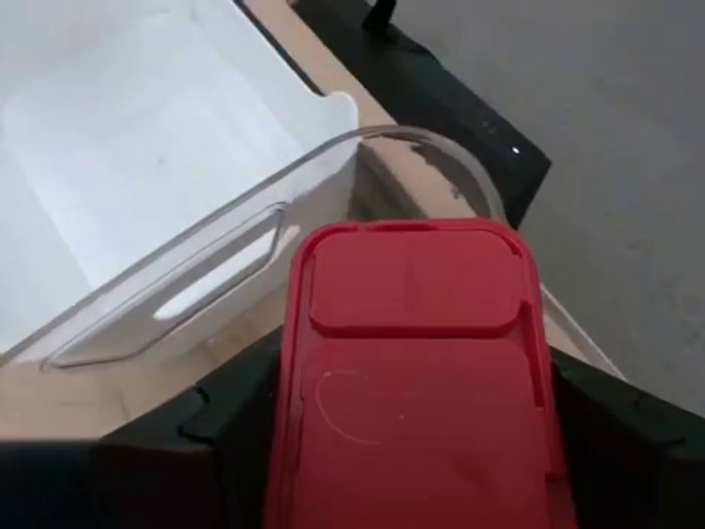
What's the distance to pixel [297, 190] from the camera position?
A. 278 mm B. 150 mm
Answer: B
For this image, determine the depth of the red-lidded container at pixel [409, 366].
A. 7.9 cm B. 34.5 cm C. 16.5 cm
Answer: A
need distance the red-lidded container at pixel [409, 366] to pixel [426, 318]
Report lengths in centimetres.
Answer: 0.9 cm
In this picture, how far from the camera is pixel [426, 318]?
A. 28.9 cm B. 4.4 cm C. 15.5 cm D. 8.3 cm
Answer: D
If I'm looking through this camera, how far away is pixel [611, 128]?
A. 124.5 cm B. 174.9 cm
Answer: A
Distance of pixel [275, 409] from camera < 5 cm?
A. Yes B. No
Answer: B
